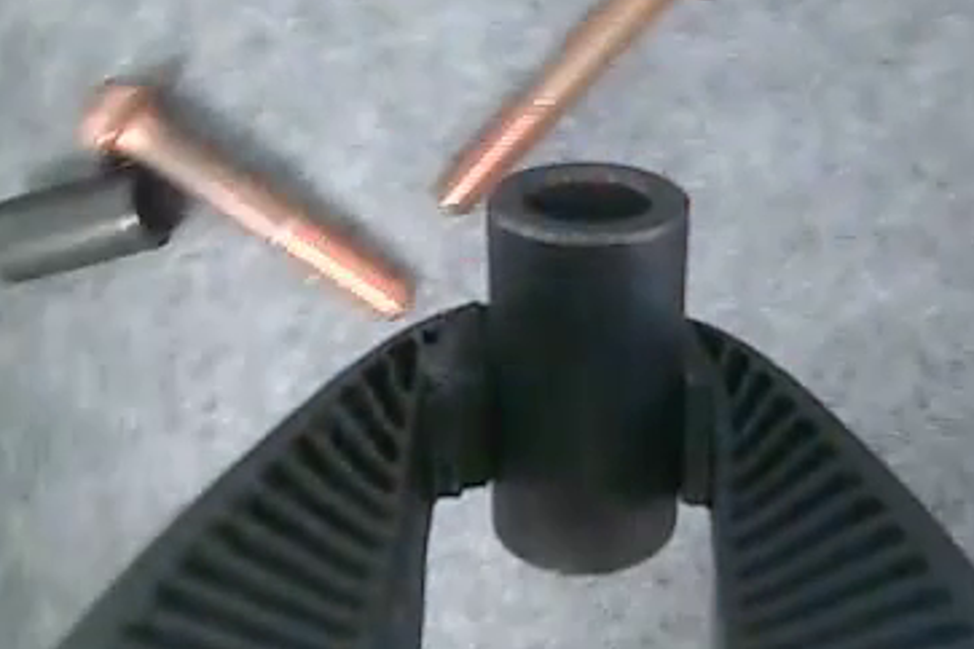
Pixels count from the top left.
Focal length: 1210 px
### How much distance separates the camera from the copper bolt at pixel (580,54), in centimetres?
23.8 cm

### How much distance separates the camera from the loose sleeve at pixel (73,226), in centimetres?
24.2 cm

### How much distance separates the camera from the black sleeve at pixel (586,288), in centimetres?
10.5 cm

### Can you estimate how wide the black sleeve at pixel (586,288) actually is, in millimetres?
19 mm

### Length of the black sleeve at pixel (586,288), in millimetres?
40 mm

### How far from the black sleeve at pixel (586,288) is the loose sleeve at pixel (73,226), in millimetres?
176 mm

